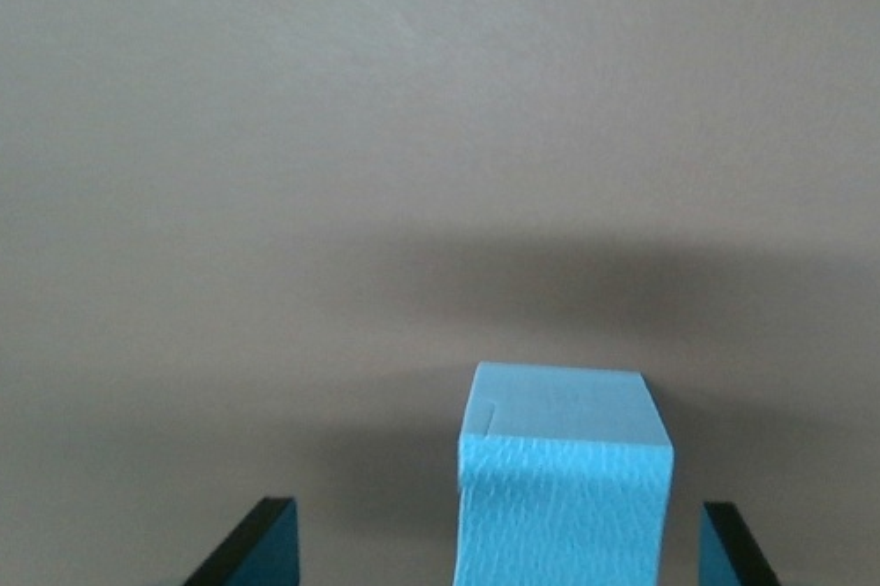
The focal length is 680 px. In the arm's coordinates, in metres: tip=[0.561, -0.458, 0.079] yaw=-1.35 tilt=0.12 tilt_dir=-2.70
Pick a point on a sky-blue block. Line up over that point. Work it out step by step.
Sky-blue block: pixel (562, 504)
Spot straight below the gripper: (503, 478)
Error right in the picture ≈ 0.016 m
Error up in the picture ≈ -0.008 m
Picture right, in the arm's axes = (cos(yaw), sin(yaw)) = (cos(-1.35), sin(-1.35)) = (0.219, -0.976)
Picture up, in the arm's axes = (-sin(yaw), cos(yaw)) = (0.976, 0.219)
Move = error right × picture right + error up × picture up = 0.016 × (0.219, -0.976) + (-0.008) × (0.976, 0.219) = (-0.004, -0.017) m
Target = tip + move = (0.561, -0.458) + (-0.004, -0.017) = (0.557, -0.475) m
Distance to move = √((-0.004)² + (-0.017)²) = 0.017 m
Already lined up (within 0.02 m)? 0.017 < 0.02, so yes
